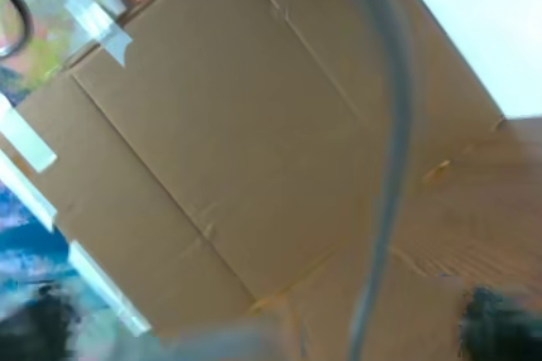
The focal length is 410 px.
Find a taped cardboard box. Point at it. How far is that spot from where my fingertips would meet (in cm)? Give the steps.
Where the fingertips would meet: at (255, 328), depth ≈ 9.5 cm
Taped cardboard box: at (233, 119), depth ≈ 78.8 cm
Ahead = object depth − fingertip depth = 78.8 − 9.5 = 69.3 cm
Right of the fingertips ≈ -4.4 cm
Down from the fingertips ≈ -14.8 cm
Distance = √(ahead² + right² + down²) = √(69.3² + (-4.4)² + (-14.8)²) = 71.0 cm
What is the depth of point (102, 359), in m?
0.840
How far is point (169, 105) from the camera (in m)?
0.785
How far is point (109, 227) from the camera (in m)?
0.806
